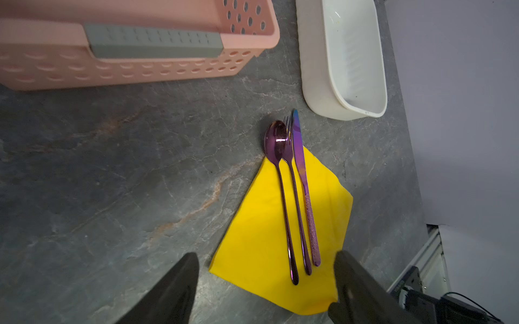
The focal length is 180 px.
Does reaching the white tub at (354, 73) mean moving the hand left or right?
right
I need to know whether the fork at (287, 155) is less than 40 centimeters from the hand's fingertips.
yes
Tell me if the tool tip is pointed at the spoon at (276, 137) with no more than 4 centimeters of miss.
yes
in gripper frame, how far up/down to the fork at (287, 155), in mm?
28 millimeters down
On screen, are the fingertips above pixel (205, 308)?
yes
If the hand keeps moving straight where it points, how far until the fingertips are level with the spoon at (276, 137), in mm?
~163 millimeters
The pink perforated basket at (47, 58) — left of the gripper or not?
yes
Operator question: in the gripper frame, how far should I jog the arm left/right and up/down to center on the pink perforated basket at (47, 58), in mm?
129 millimeters left and 89 millimeters up
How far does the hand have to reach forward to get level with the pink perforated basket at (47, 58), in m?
~0.064 meters
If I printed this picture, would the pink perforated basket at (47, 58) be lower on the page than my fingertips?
no
